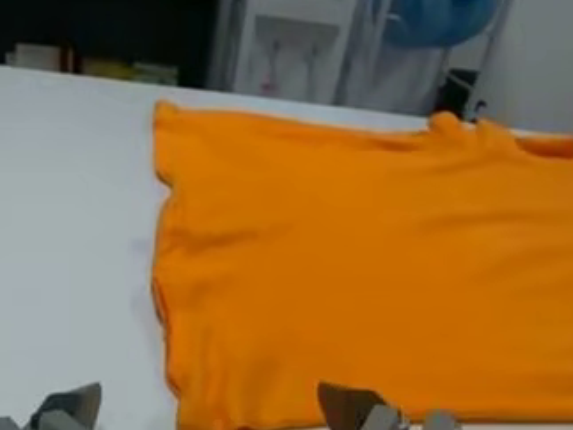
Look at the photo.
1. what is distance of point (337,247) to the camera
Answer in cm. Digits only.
40.2
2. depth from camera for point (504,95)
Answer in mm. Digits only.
2196
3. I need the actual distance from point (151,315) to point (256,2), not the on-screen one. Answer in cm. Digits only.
141.2
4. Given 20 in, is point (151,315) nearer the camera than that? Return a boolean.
True
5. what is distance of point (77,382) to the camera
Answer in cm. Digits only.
23.7
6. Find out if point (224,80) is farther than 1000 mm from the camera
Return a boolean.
True
